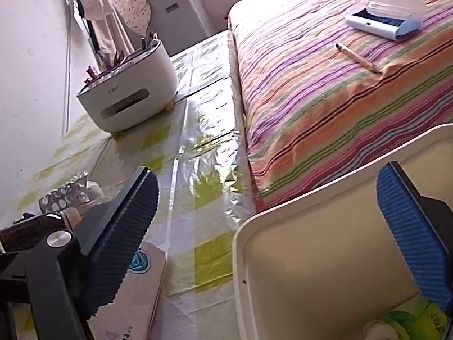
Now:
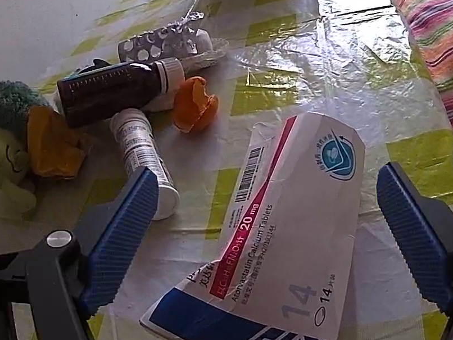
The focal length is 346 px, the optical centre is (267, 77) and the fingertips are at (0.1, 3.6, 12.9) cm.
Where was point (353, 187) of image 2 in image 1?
[149, 277]
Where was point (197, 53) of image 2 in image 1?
[90, 201]
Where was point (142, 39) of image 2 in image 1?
[52, 195]
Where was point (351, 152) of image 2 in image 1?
[146, 257]
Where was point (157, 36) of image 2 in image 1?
[60, 192]
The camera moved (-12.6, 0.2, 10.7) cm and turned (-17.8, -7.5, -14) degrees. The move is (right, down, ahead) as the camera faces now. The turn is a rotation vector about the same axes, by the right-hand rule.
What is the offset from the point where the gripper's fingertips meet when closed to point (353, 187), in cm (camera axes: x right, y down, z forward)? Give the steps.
Same point in image 1: (149, 277)
Lens distortion: too large to triangulate
Depth by eye ≈ 15.8 cm
Right of the camera ≈ 4.2 cm
Down from the camera ≈ 5.3 cm
From the fingertips = (right, down, depth) − fingertips = (4.2, 5.3, 15.8) − (0.1, 3.6, 12.9) = (4.1, 1.7, 2.9) cm
Between the fingers? no
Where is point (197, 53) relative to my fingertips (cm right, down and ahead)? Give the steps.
Same point in image 1: (90, 201)
Lens distortion: too large to triangulate
Depth by eye ≈ 33.3 cm
Right of the camera ≈ -6.9 cm
Down from the camera ≈ -2.3 cm
From the fingertips = (right, down, depth) − fingertips = (-6.9, -2.3, 33.3) − (0.1, 3.6, 12.9) = (-7.0, -5.9, 20.4) cm
Between the fingers? no
